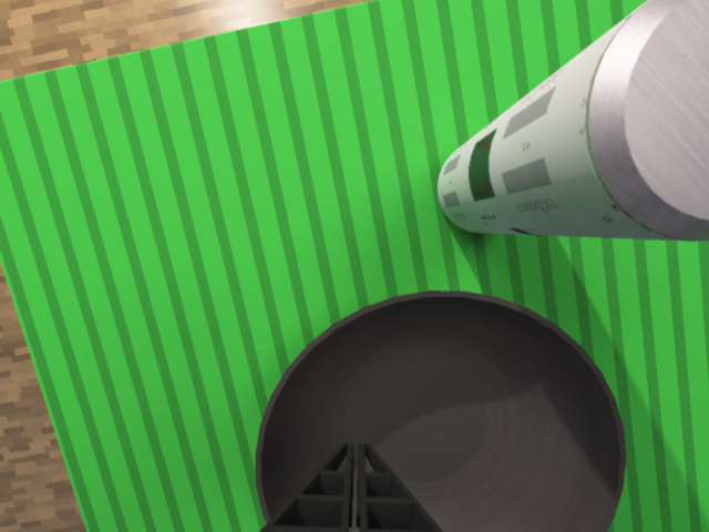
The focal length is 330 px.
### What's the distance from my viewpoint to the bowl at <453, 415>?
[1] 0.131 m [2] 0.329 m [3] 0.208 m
3

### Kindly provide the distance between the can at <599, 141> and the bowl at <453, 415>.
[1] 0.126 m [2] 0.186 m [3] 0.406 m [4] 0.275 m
2

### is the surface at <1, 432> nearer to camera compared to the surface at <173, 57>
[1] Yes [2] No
2

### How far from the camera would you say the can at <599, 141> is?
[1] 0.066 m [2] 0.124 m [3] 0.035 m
1

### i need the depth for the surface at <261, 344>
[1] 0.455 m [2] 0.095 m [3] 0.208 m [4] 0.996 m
3

